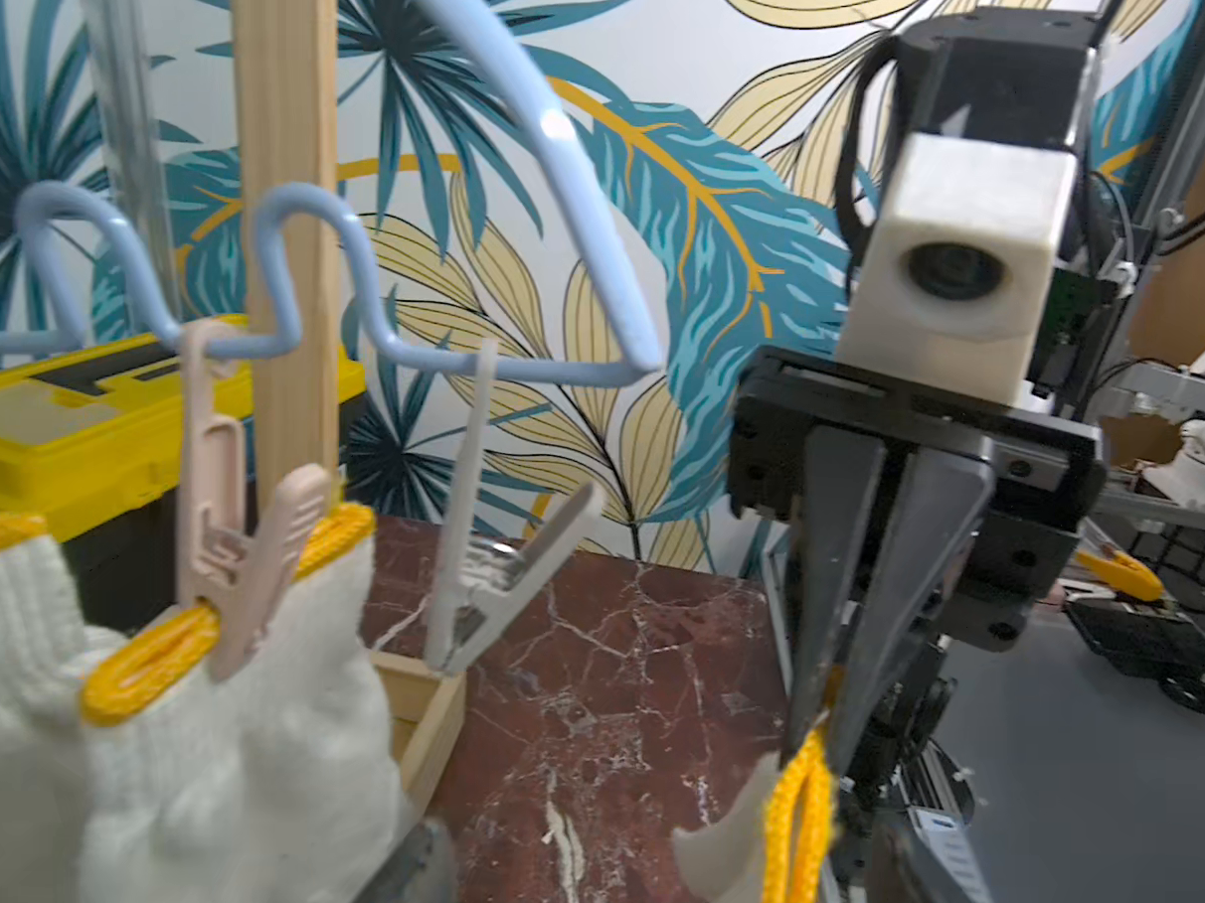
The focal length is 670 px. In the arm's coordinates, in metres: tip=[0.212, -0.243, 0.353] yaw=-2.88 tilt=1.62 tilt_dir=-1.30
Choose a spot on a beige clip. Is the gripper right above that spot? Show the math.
Beige clip: pixel (236, 570)
Where the gripper would land: below the image
Gap right in the image ≈ -0.096 m
Gap up in the image ≈ 0.064 m
Image right, in the arm's axes = (cos(yaw), sin(yaw)) = (cos(-2.88), sin(-2.88)) = (-0.966, -0.259)
Image up, in the arm's axes = (-sin(yaw), cos(yaw)) = (0.259, -0.966)
Move = gap right · image right + gap up · image up = -0.096 · (-0.966, -0.259) + 0.064 · (0.259, -0.966) = (0.109, -0.037) m
Target = tip + move = (0.212, -0.243) + (0.109, -0.037) = (0.321, -0.280) m
Length of the move = √(0.109² + (-0.037)²) = 0.115 m
Lined up (within 0.02 m)? 0.115 ≥ 0.02, so no
